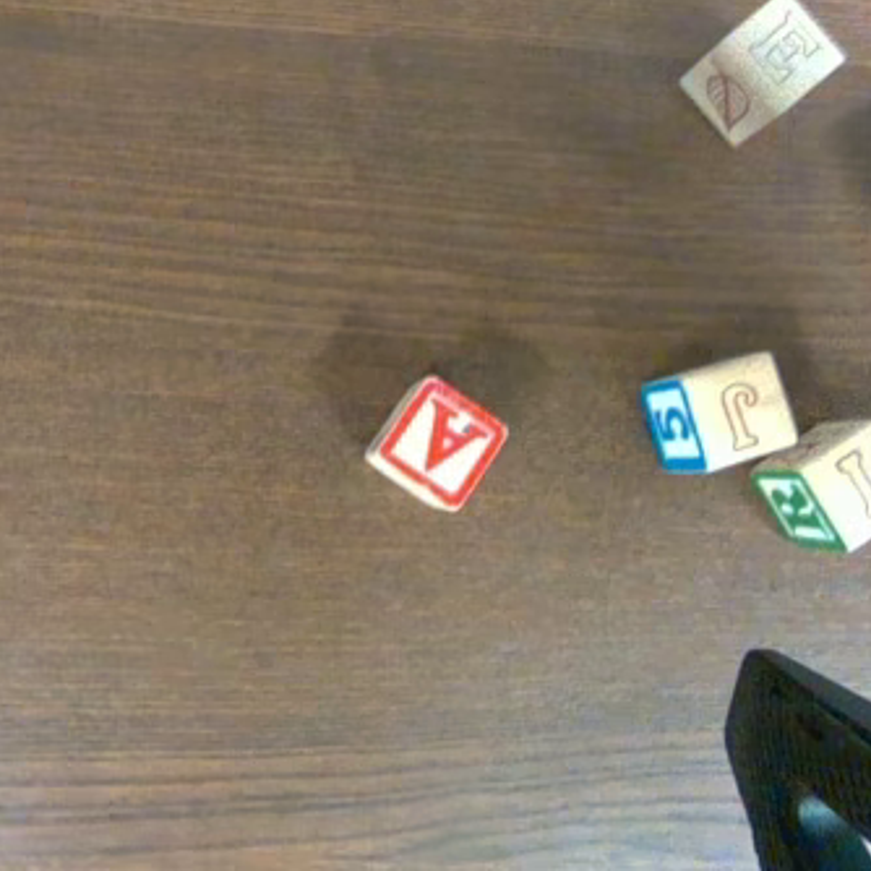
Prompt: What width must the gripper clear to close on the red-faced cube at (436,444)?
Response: 3.1 cm

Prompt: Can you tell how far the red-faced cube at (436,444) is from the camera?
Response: 25.1 cm

